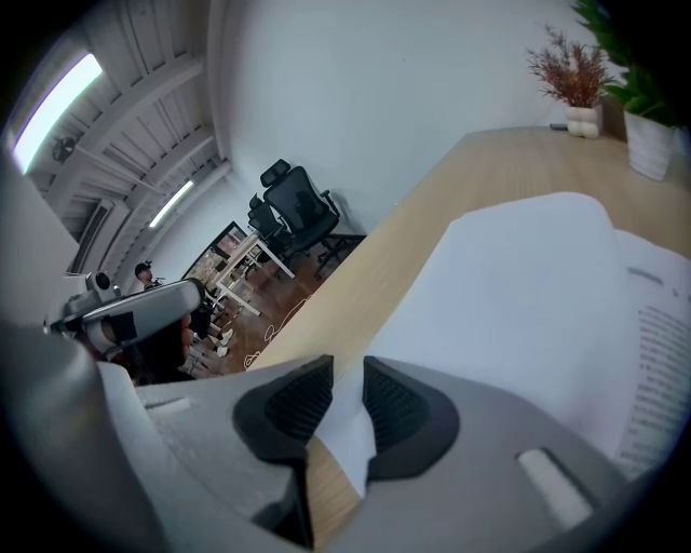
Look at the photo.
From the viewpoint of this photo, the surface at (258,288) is 2695 mm away.
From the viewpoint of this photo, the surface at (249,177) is 2767 mm away.
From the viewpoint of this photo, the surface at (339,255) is 1938 mm away.
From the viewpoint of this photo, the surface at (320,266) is 1891 mm away.
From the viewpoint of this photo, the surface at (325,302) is 216 mm away.
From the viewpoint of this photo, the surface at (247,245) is 1750 mm away.
